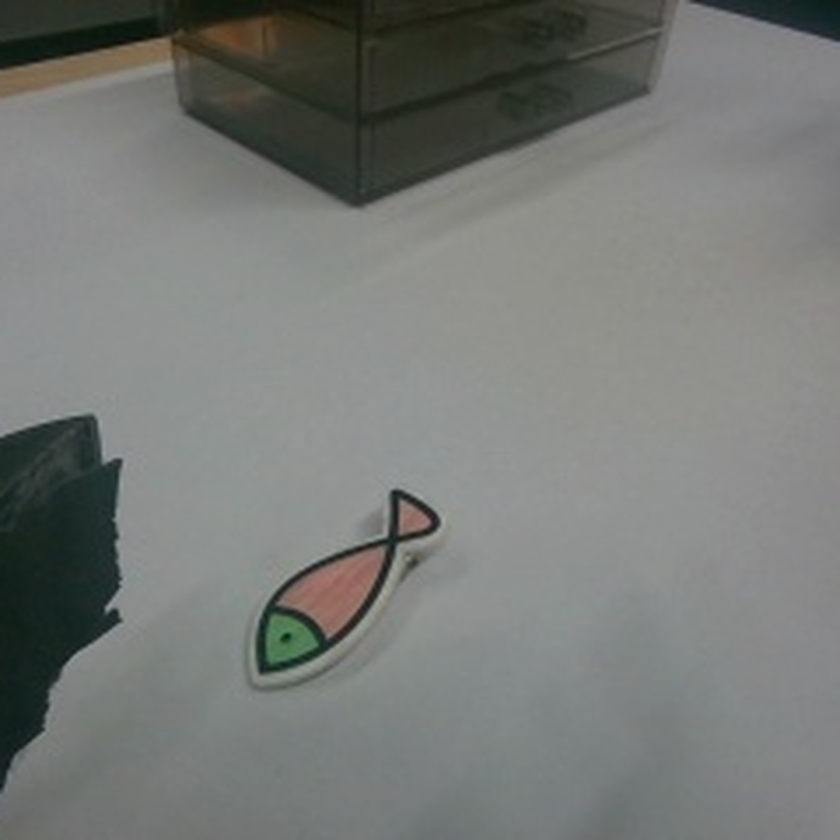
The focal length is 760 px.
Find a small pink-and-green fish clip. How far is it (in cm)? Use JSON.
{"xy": [316, 617], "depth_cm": 16.8}
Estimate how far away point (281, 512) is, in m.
0.196
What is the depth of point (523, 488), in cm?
20.8
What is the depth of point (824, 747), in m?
0.159
